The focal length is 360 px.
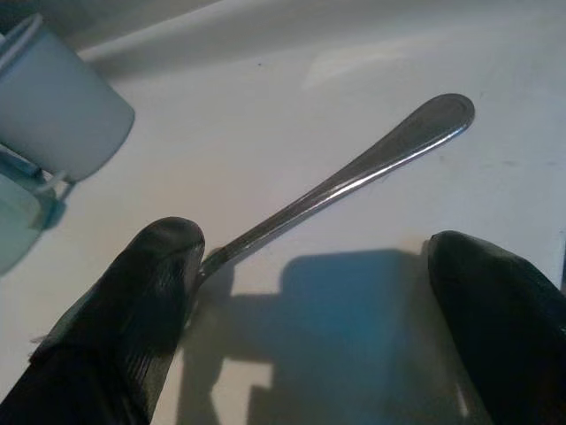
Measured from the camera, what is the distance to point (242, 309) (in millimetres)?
125

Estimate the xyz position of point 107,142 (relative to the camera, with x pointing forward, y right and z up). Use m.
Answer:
(0.250, -0.124, 0.048)

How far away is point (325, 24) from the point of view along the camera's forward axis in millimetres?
180

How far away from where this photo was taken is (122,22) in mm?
272

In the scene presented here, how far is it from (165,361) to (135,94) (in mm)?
246

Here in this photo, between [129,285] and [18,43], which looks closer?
[129,285]

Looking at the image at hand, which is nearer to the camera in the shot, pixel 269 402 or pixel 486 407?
pixel 486 407

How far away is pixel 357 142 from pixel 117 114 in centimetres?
19.2

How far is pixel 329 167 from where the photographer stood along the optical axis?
0.14 metres

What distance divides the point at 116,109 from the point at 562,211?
0.851 feet

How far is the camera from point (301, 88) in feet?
0.56

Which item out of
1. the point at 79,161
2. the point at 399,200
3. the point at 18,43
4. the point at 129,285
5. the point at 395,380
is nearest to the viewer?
the point at 129,285

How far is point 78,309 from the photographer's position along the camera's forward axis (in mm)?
64

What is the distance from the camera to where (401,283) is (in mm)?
103

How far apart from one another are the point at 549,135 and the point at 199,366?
0.430ft

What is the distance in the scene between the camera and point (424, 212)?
0.11m

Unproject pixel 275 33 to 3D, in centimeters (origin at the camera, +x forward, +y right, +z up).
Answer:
(20.1, -0.5, 10.0)

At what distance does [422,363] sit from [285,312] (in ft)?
0.14

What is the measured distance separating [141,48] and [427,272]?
0.27 metres

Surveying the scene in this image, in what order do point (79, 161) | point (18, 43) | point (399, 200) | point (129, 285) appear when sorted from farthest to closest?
point (79, 161)
point (18, 43)
point (399, 200)
point (129, 285)

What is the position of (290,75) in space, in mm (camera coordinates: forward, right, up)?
(180, 3, 68)

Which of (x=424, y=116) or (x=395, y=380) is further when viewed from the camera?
(x=424, y=116)

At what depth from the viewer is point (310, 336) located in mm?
108
